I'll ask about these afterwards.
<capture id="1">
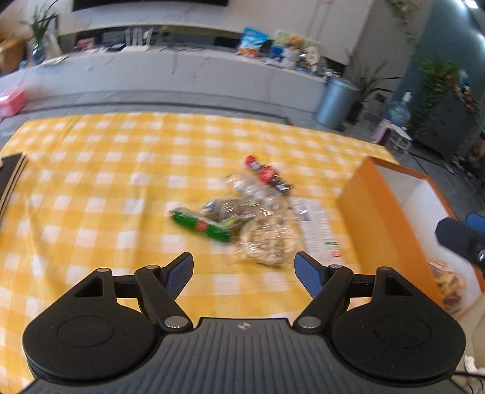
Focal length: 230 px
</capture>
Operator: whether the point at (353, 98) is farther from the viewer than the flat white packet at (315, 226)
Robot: Yes
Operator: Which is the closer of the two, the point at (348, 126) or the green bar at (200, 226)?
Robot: The green bar at (200, 226)
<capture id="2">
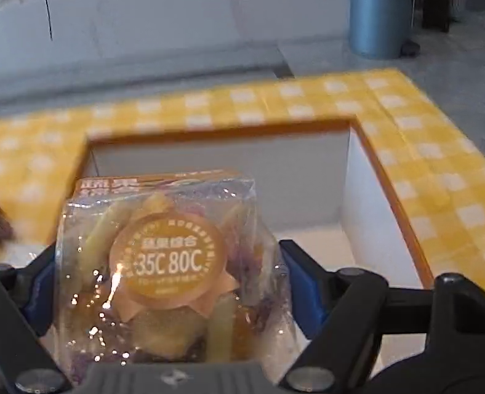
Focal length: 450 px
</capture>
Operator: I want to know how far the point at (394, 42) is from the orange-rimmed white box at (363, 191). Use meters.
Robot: 1.413 m
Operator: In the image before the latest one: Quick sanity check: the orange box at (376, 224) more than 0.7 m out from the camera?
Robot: No
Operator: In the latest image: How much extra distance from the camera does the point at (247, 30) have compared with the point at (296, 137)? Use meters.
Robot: 1.320 m
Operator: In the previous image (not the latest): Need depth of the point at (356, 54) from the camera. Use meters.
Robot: 1.548 m
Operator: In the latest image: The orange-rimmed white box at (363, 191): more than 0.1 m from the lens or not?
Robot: Yes
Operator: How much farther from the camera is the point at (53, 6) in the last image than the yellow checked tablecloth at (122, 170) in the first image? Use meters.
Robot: 1.156 m
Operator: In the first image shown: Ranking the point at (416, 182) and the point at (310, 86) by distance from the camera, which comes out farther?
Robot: The point at (310, 86)
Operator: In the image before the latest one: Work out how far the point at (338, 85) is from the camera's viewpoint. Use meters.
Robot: 1.386 m
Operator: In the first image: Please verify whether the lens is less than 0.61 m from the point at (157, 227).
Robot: Yes
